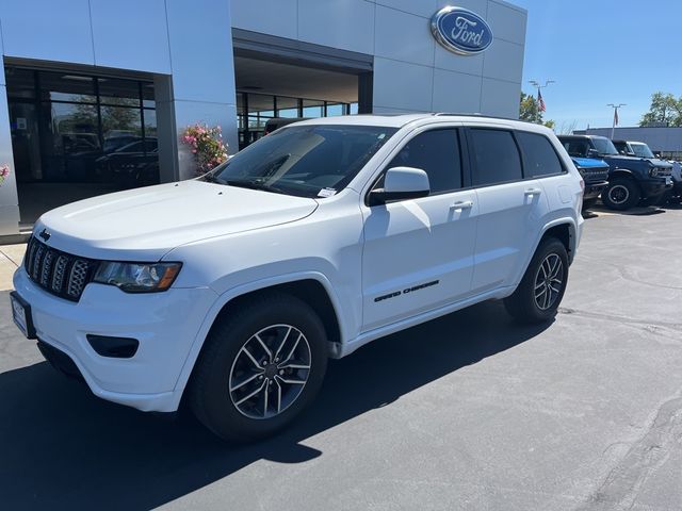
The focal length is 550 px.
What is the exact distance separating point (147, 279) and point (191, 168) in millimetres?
9336

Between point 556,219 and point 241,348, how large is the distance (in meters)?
3.42

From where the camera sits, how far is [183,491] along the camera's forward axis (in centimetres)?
274

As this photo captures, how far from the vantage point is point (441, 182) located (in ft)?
13.3

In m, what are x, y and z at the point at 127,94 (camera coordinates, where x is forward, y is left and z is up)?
(16.77, 6.56, 4.96)

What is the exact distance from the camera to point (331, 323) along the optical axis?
3.40 meters

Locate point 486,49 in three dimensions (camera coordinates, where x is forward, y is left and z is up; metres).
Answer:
(18.11, -4.83, 6.84)

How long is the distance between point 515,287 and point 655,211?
13809 mm

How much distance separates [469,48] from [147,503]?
57.0 ft

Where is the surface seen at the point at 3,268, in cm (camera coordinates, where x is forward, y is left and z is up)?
(711, 439, -17)

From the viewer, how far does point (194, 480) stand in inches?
111

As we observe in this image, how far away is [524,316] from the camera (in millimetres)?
5090

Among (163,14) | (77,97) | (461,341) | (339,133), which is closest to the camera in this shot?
(339,133)

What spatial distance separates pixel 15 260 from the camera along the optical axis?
765 cm

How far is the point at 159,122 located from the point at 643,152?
14453mm

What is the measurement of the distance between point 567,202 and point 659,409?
2170 millimetres

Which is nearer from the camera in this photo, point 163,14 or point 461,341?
point 461,341

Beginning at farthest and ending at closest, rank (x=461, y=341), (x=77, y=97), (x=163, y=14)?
(x=77, y=97), (x=163, y=14), (x=461, y=341)

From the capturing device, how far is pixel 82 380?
9.30ft

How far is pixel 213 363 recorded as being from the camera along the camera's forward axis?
279 centimetres

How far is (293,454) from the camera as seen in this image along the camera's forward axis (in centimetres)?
308

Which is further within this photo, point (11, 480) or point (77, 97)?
point (77, 97)

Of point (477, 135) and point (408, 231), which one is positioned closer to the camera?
point (408, 231)
